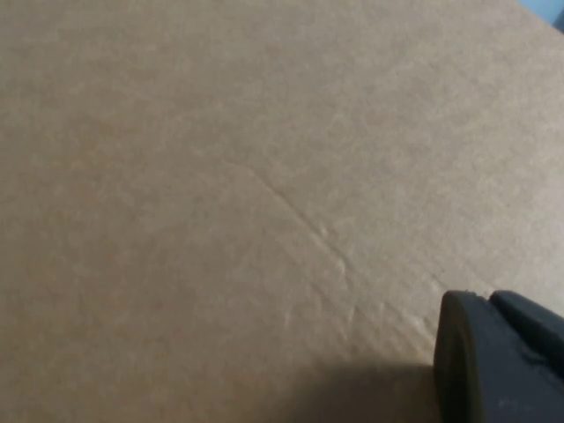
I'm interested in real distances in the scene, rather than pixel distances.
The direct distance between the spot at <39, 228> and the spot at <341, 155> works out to 4.3 inches.
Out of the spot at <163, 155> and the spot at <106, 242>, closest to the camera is the spot at <106, 242>.
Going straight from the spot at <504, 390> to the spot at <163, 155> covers 5.6 inches.
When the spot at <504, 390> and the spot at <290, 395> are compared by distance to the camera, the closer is the spot at <504, 390>.
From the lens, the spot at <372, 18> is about 10.6 inches away.
